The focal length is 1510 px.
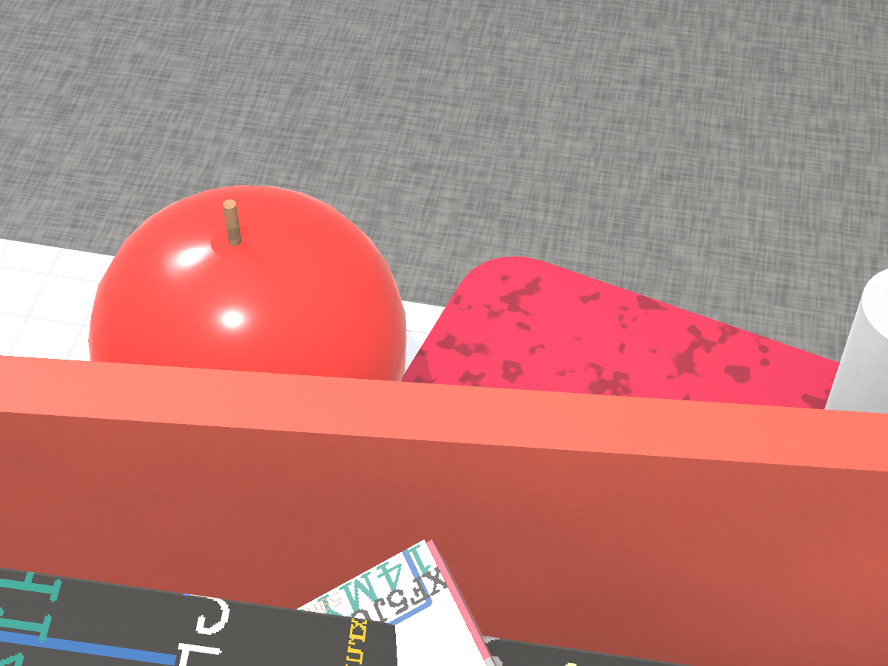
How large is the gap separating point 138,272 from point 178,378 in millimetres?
48

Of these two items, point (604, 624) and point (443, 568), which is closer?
point (443, 568)

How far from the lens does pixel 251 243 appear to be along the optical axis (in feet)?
0.954

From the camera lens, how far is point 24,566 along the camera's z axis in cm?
28.6

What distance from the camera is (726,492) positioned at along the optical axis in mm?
248

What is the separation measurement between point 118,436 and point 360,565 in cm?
5.3

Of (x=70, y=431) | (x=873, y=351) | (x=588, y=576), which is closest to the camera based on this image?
(x=70, y=431)

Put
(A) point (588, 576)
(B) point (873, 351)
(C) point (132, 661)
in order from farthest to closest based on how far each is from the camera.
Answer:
(B) point (873, 351) → (A) point (588, 576) → (C) point (132, 661)

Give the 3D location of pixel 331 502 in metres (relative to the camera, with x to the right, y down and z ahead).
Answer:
(-0.019, 0.029, 0.260)

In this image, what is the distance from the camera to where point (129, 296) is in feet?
0.954

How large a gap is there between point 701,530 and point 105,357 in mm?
120

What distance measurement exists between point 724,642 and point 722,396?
73 mm

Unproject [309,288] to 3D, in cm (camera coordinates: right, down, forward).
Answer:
(-2.6, -0.9, 28.9)

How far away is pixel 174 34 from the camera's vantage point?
178.1 cm

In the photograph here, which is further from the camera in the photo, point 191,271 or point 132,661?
point 191,271

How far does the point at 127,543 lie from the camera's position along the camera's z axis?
276 mm

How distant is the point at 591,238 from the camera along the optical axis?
61.95 inches

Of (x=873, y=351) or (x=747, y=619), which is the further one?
(x=873, y=351)

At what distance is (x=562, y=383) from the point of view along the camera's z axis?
0.345m

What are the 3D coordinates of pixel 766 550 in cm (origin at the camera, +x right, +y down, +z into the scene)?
(5.5, 3.7, 26.0)

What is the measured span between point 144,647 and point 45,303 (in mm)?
161

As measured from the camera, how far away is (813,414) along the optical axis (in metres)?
0.247

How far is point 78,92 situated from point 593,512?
155.5cm
